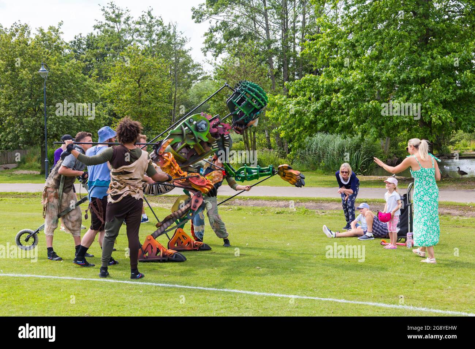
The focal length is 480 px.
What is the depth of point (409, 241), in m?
9.836
